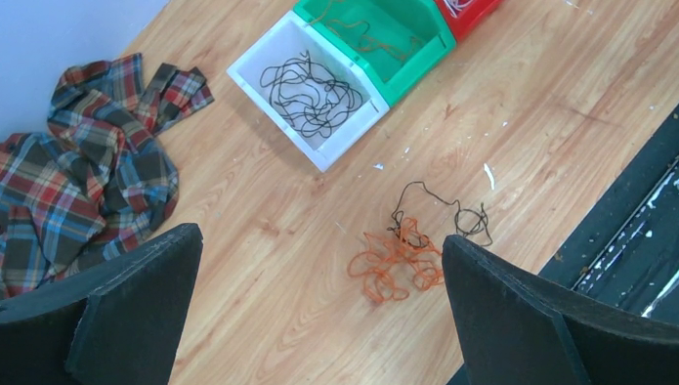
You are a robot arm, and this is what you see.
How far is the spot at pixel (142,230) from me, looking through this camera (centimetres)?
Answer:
57.8 centimetres
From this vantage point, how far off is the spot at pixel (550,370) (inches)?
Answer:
3.1 inches
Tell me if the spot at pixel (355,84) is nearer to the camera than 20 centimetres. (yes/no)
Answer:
no
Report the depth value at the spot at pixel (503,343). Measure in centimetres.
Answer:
9.9 centimetres
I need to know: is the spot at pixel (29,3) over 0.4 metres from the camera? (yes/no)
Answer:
yes
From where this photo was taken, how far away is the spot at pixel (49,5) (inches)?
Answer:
22.2 inches
